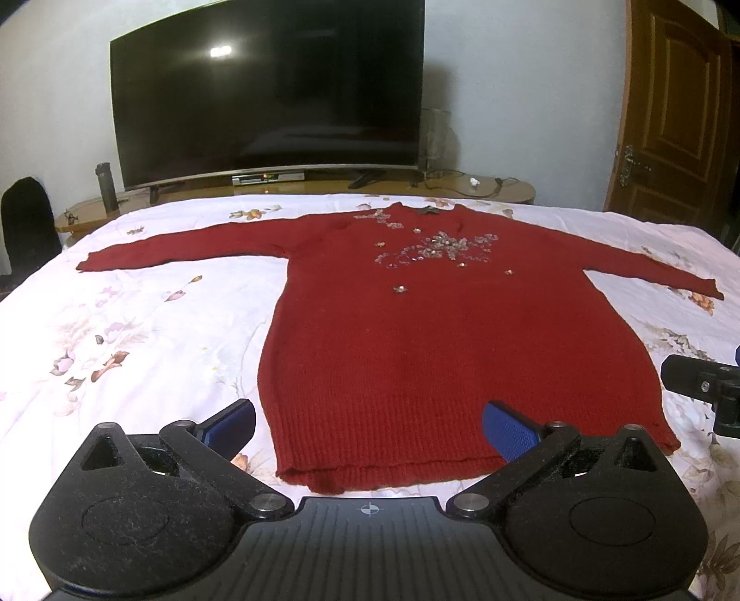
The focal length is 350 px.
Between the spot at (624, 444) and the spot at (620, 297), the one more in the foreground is the spot at (624, 444).
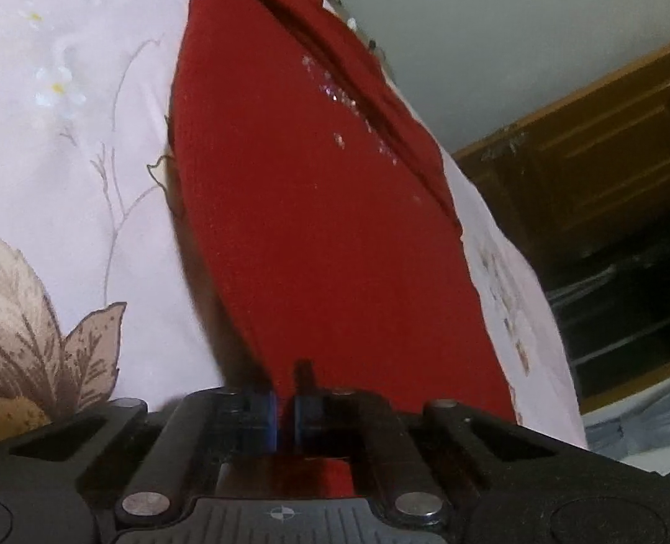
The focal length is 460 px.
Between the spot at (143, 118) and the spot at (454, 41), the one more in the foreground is the spot at (143, 118).
